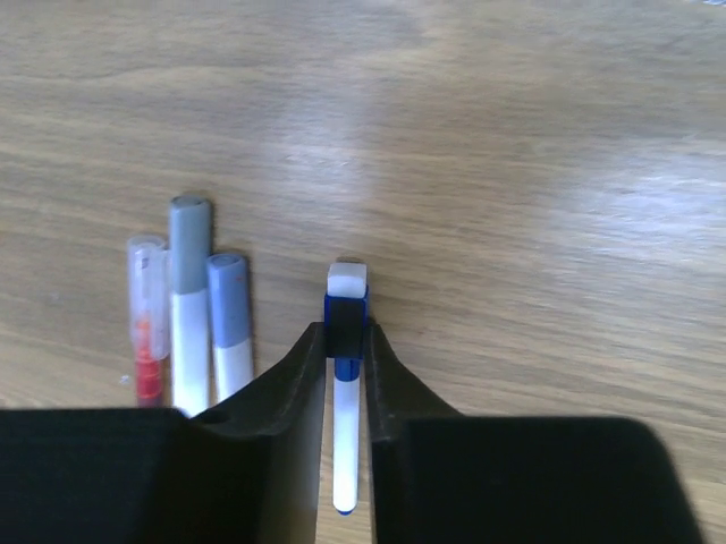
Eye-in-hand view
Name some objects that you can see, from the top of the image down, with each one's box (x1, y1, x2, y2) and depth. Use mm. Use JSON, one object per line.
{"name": "red pen with clear cap", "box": [127, 235, 170, 407], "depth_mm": 144}
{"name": "blue and white marker", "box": [327, 263, 368, 515], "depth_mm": 134}

